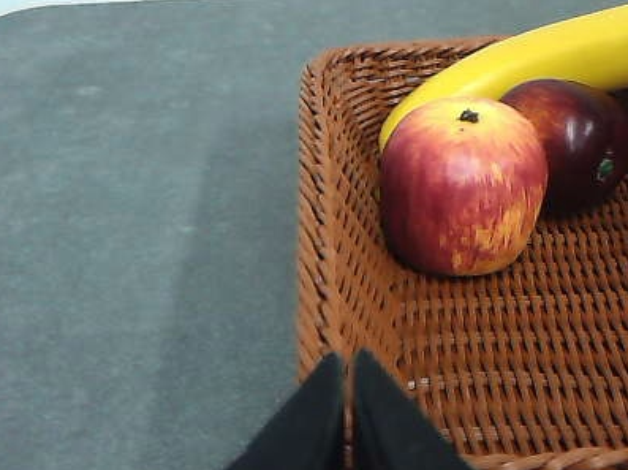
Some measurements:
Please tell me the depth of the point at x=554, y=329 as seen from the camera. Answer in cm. I'd estimate 28.6 centimetres.
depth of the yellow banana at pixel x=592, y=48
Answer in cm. It's about 34.0 centimetres away.
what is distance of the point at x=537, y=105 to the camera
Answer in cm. The depth is 32.1 centimetres.
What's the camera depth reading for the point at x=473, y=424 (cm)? Somewhere near 25.1 centimetres.
